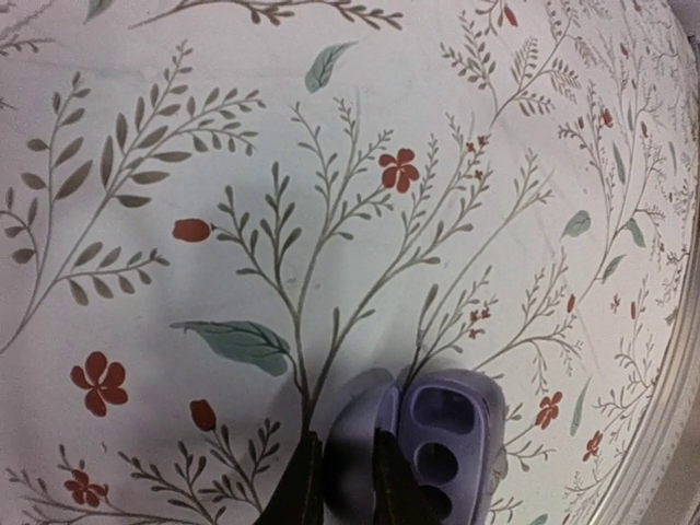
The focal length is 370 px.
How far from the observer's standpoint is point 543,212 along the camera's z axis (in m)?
0.135

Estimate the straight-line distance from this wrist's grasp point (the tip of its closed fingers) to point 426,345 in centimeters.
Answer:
4.0

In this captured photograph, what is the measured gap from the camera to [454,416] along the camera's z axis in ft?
0.293

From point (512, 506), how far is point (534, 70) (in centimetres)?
19.8

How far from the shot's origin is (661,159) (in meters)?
0.189

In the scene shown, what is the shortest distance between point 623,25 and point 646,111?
0.226ft

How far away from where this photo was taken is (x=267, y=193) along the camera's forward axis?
0.314 ft

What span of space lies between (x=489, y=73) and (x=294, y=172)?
0.290 feet

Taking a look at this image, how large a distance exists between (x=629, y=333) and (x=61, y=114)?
266 millimetres

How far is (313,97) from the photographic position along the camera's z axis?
3.94 inches

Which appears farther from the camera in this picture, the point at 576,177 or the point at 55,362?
the point at 576,177

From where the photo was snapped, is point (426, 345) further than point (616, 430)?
No

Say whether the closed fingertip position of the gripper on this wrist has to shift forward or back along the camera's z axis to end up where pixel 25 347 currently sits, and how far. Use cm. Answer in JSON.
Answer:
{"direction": "back", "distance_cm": 2.3}

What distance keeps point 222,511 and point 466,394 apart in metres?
0.079

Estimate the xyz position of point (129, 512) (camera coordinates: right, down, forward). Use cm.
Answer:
(-6.4, 7.5, 7.9)

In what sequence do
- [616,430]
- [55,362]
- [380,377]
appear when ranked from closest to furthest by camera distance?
[55,362]
[380,377]
[616,430]

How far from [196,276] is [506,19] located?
16.0cm

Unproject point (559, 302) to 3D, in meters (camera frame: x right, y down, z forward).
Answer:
(0.089, 0.019, 0.139)

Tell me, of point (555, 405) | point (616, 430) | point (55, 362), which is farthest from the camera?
point (616, 430)

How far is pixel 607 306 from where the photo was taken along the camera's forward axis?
0.511 ft

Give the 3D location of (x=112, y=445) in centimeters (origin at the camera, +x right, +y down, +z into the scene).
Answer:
(-6.4, 5.1, 7.9)

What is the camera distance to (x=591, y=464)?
0.521ft

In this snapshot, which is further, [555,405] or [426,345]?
[555,405]

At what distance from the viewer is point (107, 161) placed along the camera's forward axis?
0.080 meters

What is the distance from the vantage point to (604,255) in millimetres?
154

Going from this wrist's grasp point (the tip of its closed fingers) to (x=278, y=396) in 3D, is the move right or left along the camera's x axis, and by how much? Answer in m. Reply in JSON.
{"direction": "left", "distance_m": 0.019}

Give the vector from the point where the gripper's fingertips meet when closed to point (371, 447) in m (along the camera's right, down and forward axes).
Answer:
(0.005, -0.007, -0.013)
